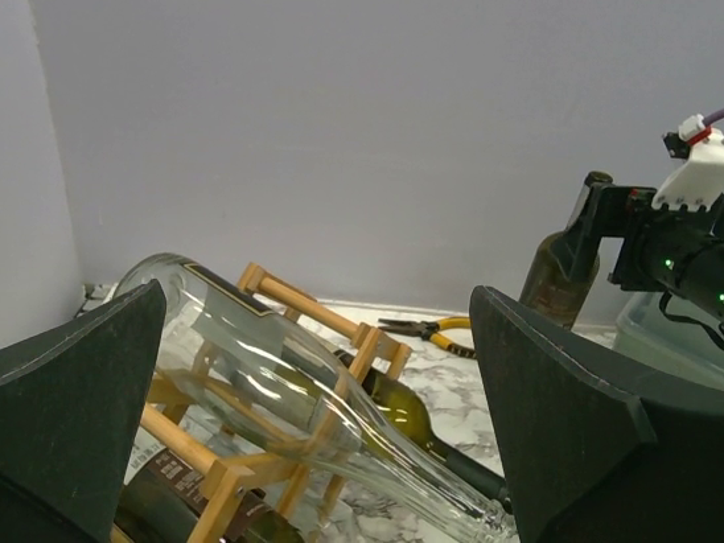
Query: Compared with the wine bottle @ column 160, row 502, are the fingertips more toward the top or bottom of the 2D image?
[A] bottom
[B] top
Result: B
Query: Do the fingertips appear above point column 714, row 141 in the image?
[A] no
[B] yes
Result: A
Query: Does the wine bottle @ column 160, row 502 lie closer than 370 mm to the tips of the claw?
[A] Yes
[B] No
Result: A
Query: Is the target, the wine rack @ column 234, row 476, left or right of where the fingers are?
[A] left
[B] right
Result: A
